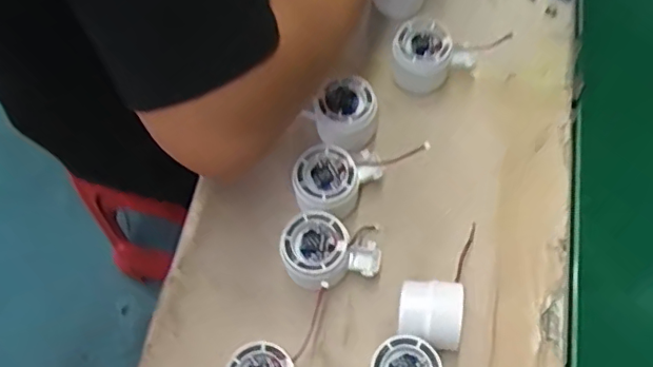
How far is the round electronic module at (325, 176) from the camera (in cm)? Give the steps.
Endpoints: (339, 147), (340, 219)
Real size ~ 6.5 cm
Apparent size = sqrt((340 - 339)**2 + (219 - 147)**2) = 72 px
Focal length ~ 600 px
Depth = focal length * real size / apparent size = 600 * 6.5 / 72 = 54.2 cm
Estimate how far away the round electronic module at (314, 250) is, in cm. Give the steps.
Endpoints: (314, 211), (314, 289)
Real size ~ 6.7 cm
Apparent size = 289 - 211 = 78 px
Depth = focal length * real size / apparent size = 600 * 6.7 / 78 = 51.5 cm
